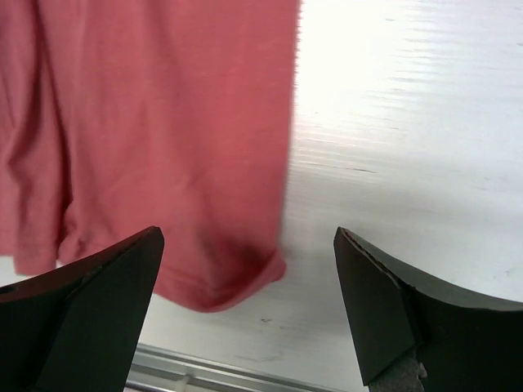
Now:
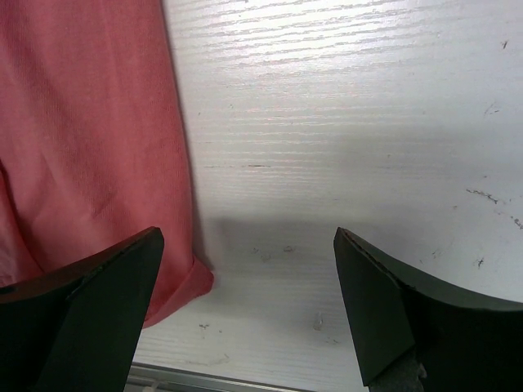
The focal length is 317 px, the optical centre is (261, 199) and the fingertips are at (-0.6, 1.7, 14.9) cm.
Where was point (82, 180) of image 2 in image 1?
[183, 150]
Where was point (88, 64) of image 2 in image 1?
[216, 40]
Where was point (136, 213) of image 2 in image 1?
[227, 191]
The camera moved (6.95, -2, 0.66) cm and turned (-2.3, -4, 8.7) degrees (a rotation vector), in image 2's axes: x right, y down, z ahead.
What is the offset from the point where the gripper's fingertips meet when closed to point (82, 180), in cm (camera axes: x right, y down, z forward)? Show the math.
Same point in image 1: (183, 150)
Lens distortion: small
Without the rotation = (183, 150) rotated by (2.3, 4, -8.7) degrees = (198, 148)
Shift in x = 198 − 82 = 116 px
Pixels from centre = 198 − 261 = -63 px
Depth = (focal length × move right − pixels from centre × move ahead) ÷ shift = (317 × 6.95 − (-63) × 0.66) ÷ 116 = (2203.15 − (-41.58)) ÷ 116 = 2244.73 ÷ 116 = 19.4 cm
Right of the camera ≈ -11.2 cm
Down from the camera ≈ -1.1 cm
Offset = (right, down, depth) − fingertips = (-11.2, -1.1, 19.4) − (-0.6, 1.7, 14.9) = (-10.6, -2.8, 4.5) cm
Between the fingers? no
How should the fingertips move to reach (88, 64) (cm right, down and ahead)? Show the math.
Same point in image 1: (216, 40)
Lens distortion: small
Without the rotation = (216, 40) rotated by (2.3, 4, -8.7) degrees = (213, 33)
Shift in x = 213 − 88 = 125 px
Pixels from centre = 213 − 261 = -48 px
Depth = (focal length × move right − pixels from centre × move ahead) ÷ shift = (317 × 6.95 − (-48) × 0.66) ÷ 125 = (2203.15 − (-31.68)) ÷ 125 = 2234.83 ÷ 125 = 17.9 cm
Right of the camera ≈ -10.0 cm
Down from the camera ≈ -7.7 cm
Offset = (right, down, depth) − fingertips = (-10.0, -7.7, 17.9) − (-0.6, 1.7, 14.9) = (-9.4, -9.4, 3.0) cm
Between the fingers? no
